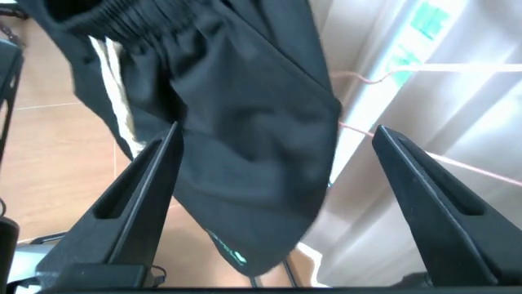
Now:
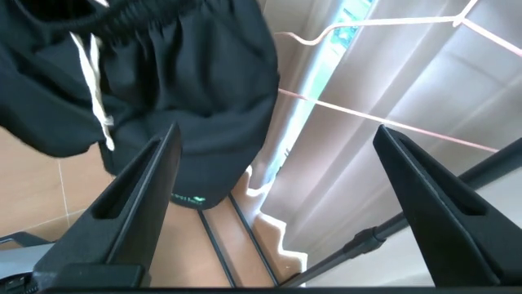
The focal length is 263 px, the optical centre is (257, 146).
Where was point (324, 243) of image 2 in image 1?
[365, 281]
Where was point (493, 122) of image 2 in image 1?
out of view
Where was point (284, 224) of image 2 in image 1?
[322, 255]
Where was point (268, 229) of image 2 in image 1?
[306, 259]
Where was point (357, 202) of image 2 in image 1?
[406, 240]
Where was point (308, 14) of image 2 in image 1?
[362, 50]
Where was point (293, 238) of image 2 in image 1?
[332, 271]
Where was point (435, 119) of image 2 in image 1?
[500, 161]
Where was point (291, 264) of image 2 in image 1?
out of view
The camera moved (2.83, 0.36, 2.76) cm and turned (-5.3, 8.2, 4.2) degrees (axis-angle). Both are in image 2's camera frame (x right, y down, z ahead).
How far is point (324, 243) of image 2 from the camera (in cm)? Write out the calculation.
Same point in image 1: (365, 281)
Lens distortion: small
Without the rotation = (365, 281) rotated by (5.3, -8.2, -4.2) degrees = (328, 240)
Disparity in x = 328 - 324 = 4 px, too small to triangulate
Depth ≈ 97.7 cm
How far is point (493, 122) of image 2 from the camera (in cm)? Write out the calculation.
Same point in image 1: out of view, so can't triangulate
Depth ≈ 36.9 cm
